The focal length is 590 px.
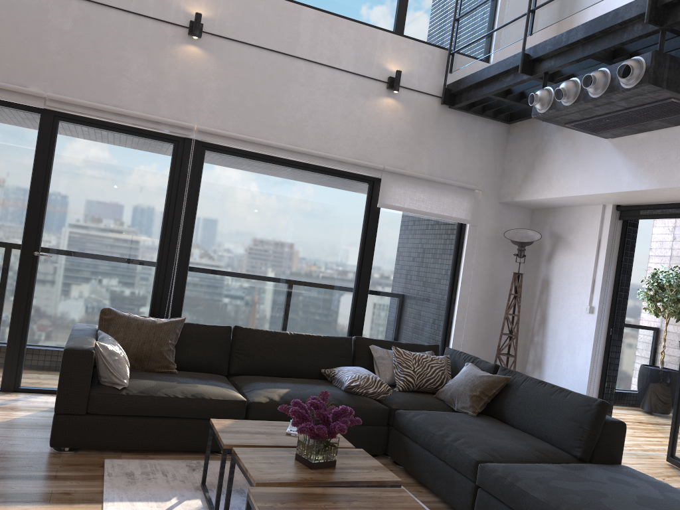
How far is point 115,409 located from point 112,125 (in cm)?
219

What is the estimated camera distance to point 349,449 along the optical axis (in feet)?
9.36

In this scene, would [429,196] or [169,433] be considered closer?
[169,433]

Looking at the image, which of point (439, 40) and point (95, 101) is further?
point (439, 40)

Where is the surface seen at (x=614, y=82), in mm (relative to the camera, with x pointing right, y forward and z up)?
(1629, 3494, 1080)

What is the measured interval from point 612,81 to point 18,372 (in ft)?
14.5

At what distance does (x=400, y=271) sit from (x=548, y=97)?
201 centimetres

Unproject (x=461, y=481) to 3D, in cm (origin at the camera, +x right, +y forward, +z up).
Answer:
(64, 311, -114)

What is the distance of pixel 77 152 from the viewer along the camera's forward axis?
14.3 ft

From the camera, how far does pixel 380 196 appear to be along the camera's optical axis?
514 cm

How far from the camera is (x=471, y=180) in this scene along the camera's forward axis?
548 centimetres

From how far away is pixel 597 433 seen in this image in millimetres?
3281

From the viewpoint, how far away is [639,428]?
20.8 ft

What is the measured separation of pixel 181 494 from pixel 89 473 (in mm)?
516

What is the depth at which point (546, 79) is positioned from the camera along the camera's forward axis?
13.8 ft

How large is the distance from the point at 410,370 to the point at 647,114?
234cm

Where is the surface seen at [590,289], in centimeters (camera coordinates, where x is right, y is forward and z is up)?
(208, 489, -21)

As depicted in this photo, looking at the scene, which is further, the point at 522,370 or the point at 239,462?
the point at 522,370

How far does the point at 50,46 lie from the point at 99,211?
3.93 feet

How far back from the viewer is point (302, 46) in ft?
15.9

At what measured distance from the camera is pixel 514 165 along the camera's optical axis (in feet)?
17.9

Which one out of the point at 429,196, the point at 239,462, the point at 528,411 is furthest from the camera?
the point at 429,196

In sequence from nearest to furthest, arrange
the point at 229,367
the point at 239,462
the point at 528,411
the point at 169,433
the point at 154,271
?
the point at 239,462, the point at 169,433, the point at 528,411, the point at 229,367, the point at 154,271
